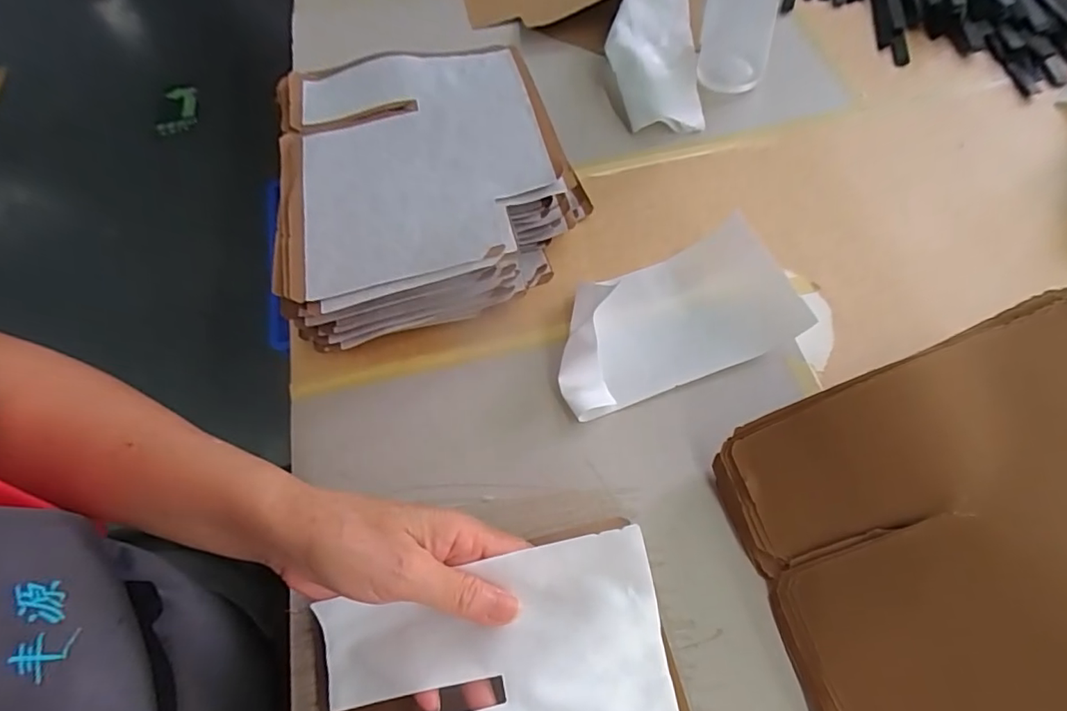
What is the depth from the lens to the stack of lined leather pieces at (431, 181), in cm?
41.6
